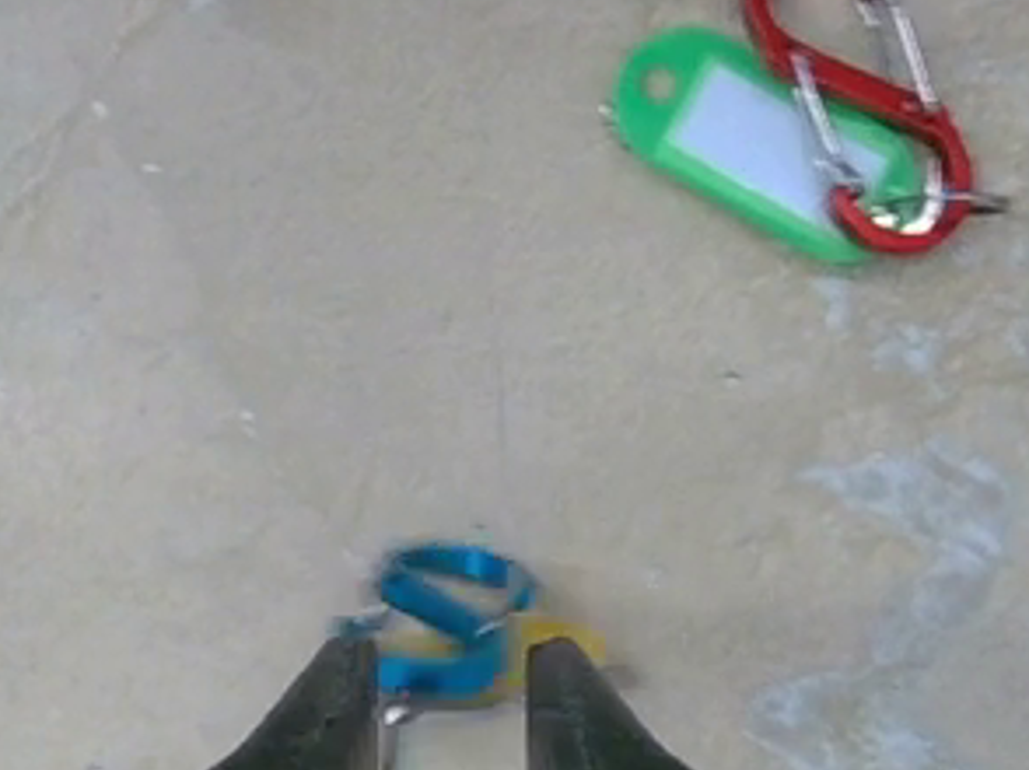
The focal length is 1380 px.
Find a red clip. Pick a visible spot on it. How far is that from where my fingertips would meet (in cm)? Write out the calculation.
Where the fingertips would meet: pixel (450, 668), depth ≈ 15.0 cm
Red clip: pixel (908, 103), depth ≈ 20.0 cm
Ahead = object depth - fingertip depth = 20.0 - 15.0 = 5.0 cm
Right of the fingertips ≈ 6.6 cm
Down from the fingertips ≈ -7.7 cm
Distance = √(ahead² + right² + down²) = √(5.0² + 6.6² + (-7.7)²) = 11.3 cm
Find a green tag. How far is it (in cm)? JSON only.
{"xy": [705, 117], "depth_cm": 20.5}
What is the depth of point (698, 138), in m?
0.205
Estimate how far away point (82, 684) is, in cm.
21.6
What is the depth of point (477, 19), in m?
0.209
